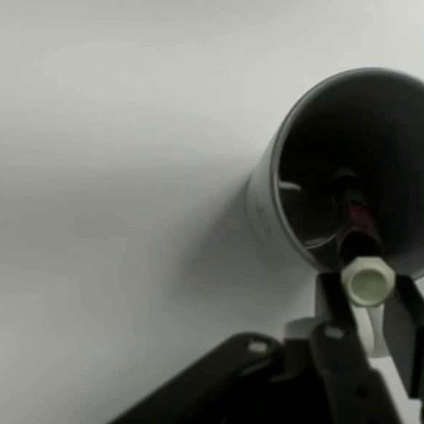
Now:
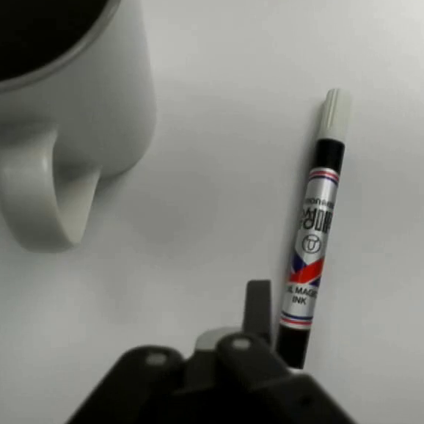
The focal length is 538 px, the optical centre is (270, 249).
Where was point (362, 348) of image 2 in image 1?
out of view
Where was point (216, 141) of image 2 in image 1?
hidden
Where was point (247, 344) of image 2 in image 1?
on the gripper
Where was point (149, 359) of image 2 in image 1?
on the gripper
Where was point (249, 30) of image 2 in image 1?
hidden
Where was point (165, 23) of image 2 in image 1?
hidden
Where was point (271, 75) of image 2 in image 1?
out of view
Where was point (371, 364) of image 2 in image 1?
out of view
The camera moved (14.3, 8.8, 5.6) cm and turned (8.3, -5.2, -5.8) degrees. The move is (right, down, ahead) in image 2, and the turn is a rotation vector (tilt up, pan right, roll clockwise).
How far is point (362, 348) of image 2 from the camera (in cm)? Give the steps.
In image 1: out of view, so can't triangulate
Depth ≈ 27.1 cm
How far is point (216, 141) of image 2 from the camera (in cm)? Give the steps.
In image 1: hidden, so can't triangulate
Depth ≈ 27.8 cm
